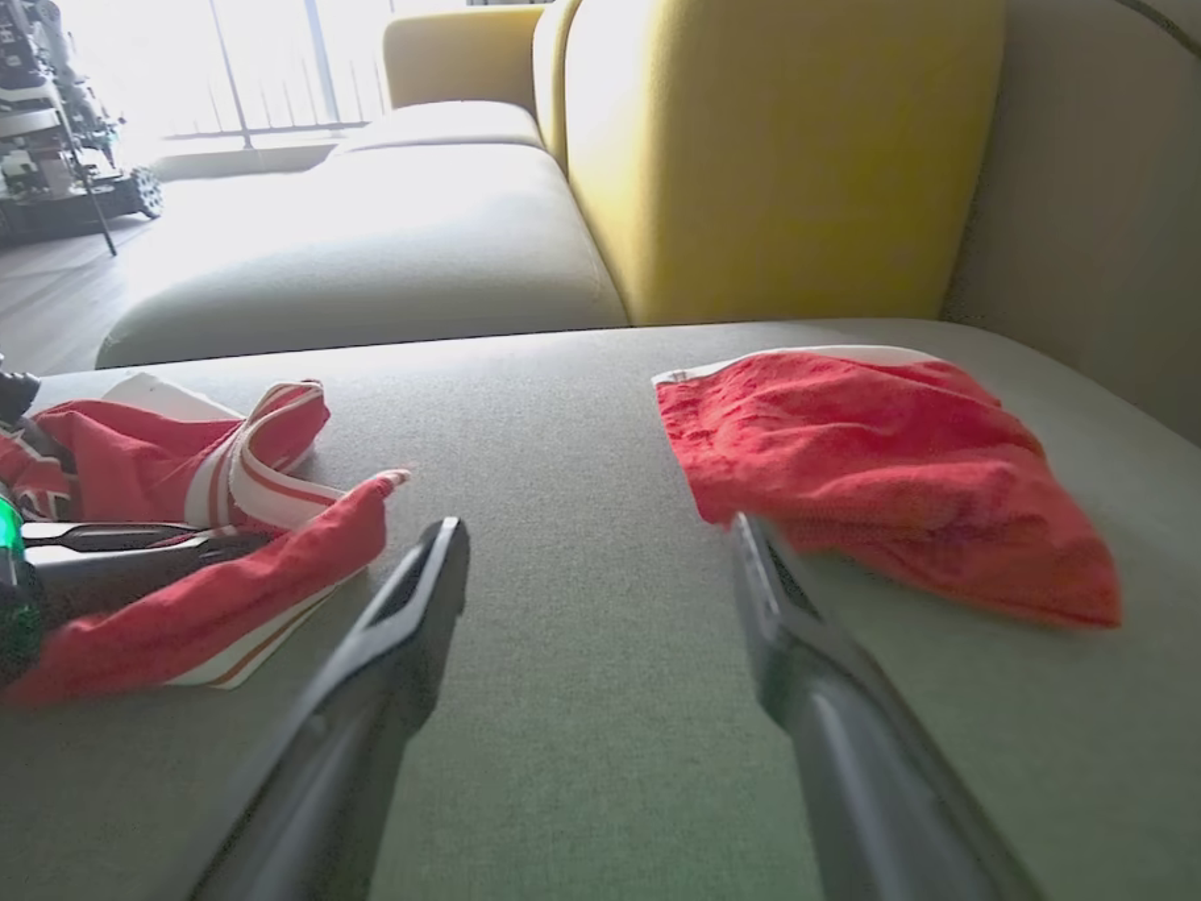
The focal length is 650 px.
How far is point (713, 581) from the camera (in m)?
0.272
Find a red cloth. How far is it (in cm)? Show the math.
Pixel: (847, 448)
Opposite edges: (658, 390), (1090, 524)
Apparent size = √((1090 − 658)² + (524 − 390)²) = 452 px
Physical size ≈ 19.1 cm
Depth = focal length × physical size ÷ apparent size = 650 × 19.1 ÷ 452 = 27.5 cm
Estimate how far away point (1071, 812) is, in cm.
19.9
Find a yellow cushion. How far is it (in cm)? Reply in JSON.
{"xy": [782, 75], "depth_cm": 55.5}
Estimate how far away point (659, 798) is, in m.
0.204
